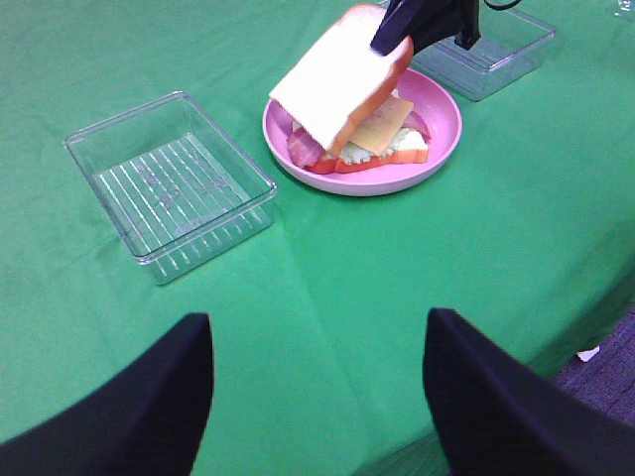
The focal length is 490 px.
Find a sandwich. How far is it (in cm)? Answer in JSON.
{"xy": [353, 124], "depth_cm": 45.0}
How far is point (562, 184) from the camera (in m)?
0.494
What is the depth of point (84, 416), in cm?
7.4
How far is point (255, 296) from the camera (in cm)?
42.0
